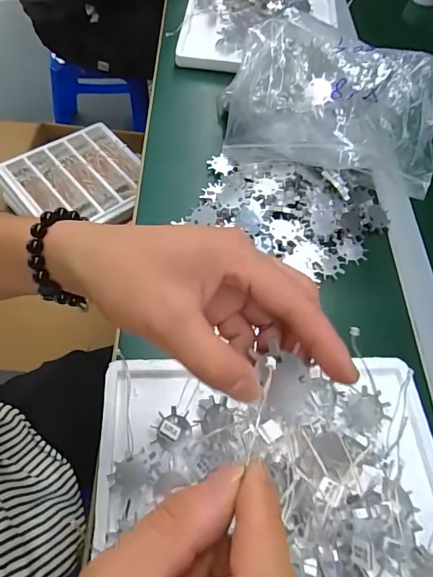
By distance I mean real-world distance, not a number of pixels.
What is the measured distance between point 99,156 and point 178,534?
0.862 meters

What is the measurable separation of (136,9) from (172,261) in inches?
36.81

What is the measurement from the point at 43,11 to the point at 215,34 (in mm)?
580

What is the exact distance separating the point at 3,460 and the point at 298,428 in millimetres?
347

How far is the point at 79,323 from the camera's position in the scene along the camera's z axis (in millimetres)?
960

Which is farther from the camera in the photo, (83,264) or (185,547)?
(83,264)

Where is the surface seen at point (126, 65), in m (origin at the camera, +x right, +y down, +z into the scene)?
(-0.239, -0.600, 1.021)

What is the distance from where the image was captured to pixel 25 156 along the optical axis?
831mm

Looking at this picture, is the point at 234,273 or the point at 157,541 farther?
the point at 234,273

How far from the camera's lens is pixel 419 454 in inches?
14.72

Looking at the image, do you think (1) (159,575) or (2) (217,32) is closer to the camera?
(1) (159,575)

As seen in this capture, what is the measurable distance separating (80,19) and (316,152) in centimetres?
82.5

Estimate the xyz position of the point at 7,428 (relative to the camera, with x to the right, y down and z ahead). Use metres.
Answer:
(-0.251, 0.165, 0.493)

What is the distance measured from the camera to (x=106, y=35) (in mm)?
957

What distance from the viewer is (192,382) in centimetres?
37.8

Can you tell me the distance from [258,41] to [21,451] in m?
0.536

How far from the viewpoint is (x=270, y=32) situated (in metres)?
0.403

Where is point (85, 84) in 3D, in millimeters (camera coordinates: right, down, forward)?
(-499, -778, 1446)

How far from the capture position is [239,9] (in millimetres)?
642

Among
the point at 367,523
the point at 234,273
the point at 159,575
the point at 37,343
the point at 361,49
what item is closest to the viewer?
the point at 159,575

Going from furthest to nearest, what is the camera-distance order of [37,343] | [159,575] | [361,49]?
[37,343] → [361,49] → [159,575]

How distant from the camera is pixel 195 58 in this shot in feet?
1.956

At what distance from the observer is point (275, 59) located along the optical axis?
1.301ft
